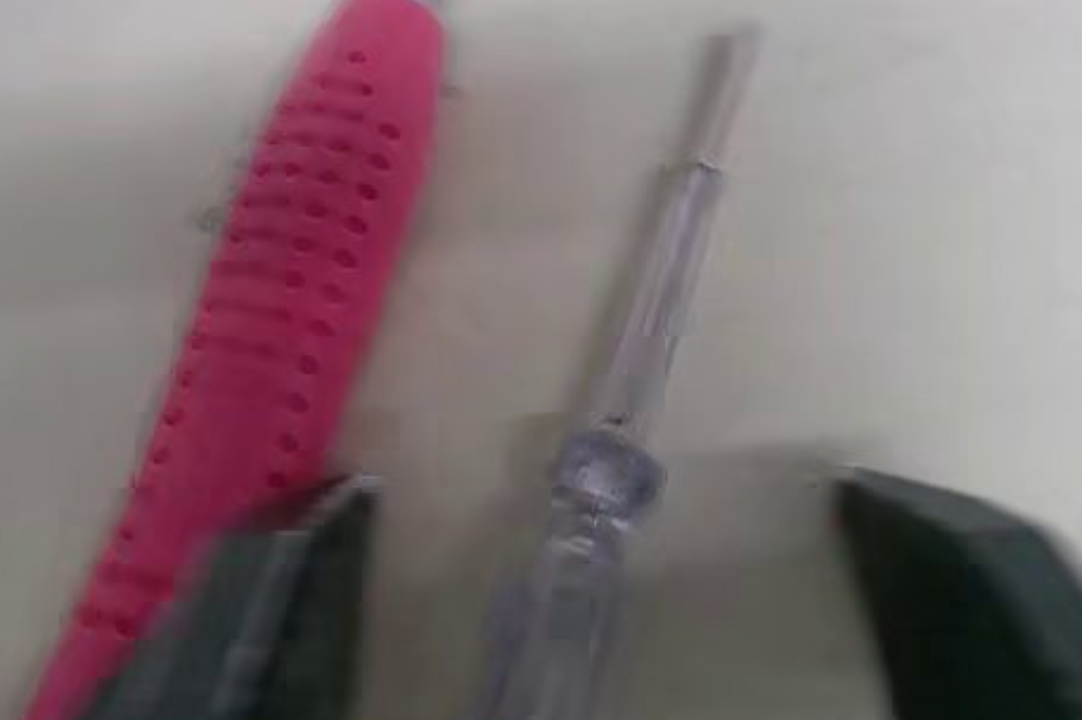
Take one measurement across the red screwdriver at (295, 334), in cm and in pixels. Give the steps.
Real size ≈ 2.0 cm
Endpoints: (201, 296), (361, 361)
Size in the image = √((361 − 201)² + (361 − 296)²) = 173 px
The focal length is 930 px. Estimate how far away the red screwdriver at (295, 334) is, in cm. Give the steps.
Depth = focal length × real size ÷ size in the image = 930 × 2.0 ÷ 173 = 10.8 cm
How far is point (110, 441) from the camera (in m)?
0.112
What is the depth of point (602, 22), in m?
0.120
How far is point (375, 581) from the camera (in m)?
0.103
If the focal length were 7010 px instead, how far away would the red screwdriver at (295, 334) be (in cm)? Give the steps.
Depth = focal length × real size ÷ size in the image = 7010 × 2.0 ÷ 173 = 81.0 cm
